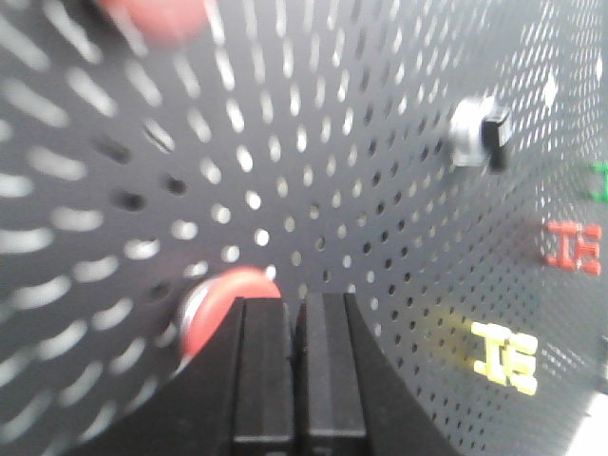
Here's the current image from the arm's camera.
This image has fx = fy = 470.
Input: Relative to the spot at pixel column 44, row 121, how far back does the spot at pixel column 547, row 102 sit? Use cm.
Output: 27.4
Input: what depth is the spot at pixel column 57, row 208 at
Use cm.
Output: 14.4
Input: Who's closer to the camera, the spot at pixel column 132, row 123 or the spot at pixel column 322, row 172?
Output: spot at pixel column 132, row 123
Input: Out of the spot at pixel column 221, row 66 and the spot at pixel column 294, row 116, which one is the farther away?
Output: spot at pixel column 294, row 116
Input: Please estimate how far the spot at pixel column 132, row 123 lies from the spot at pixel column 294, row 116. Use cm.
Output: 7.3
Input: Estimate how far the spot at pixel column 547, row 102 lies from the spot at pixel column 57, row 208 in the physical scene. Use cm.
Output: 40.9
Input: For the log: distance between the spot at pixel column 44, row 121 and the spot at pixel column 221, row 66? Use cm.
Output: 6.6
